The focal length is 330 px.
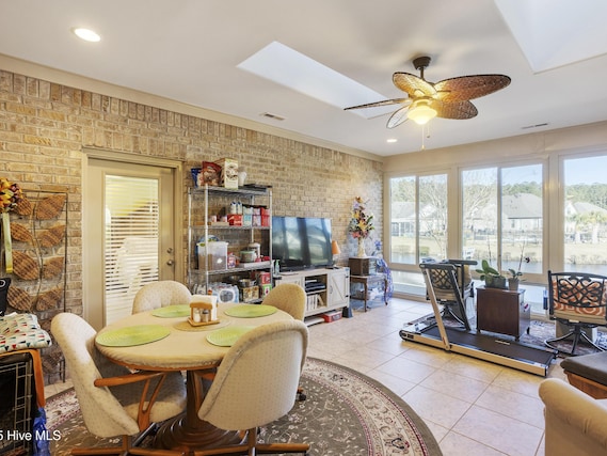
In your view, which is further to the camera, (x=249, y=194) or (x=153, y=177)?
(x=249, y=194)

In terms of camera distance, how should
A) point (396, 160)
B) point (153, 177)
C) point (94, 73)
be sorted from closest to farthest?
point (94, 73) < point (153, 177) < point (396, 160)

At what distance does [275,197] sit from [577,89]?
356cm

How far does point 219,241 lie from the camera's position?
149 inches

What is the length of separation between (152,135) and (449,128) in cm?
389

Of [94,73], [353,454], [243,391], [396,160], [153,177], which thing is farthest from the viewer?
[396,160]

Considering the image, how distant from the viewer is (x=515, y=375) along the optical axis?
3013 mm

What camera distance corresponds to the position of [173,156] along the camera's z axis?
3615 mm

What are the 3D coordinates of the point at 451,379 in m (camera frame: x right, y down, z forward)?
(1.33, 1.36, 2.95)

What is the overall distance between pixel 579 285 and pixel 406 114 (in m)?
2.66

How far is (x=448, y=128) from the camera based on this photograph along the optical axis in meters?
4.67

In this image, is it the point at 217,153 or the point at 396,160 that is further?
the point at 396,160

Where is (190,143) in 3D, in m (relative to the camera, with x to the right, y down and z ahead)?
(-1.29, -0.96, 3.76)

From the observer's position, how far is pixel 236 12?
213 centimetres

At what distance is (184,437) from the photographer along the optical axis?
79.6 inches

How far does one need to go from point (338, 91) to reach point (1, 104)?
3065 mm

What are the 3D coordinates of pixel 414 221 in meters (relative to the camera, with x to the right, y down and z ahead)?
(2.10, -0.12, 6.22)

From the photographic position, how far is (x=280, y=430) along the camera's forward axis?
219 cm

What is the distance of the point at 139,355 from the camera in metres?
1.63

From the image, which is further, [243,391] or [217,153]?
[217,153]

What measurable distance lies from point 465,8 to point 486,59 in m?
0.82

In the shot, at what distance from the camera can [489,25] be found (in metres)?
2.24

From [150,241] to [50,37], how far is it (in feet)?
6.40
